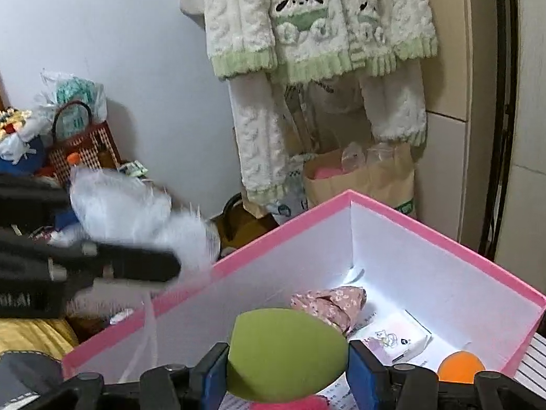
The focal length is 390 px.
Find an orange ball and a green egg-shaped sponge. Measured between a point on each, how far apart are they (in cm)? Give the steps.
Orange ball: at (457, 367), depth ≈ 26.9 cm
Green egg-shaped sponge: at (286, 355), depth ≈ 14.3 cm
Difference in the image plane ≈ 13.7 cm
Depth difference = 26.9 - 14.3 = 12.6 cm
Straight-line distance = √(difference in the image plane² + depth difference²) = √(13.7² + 12.6²) = 18.6 cm
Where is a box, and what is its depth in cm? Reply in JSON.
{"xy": [472, 306], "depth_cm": 27.5}
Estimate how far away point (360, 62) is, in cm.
77.7
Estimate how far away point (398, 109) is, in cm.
100.1
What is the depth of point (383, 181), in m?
1.01
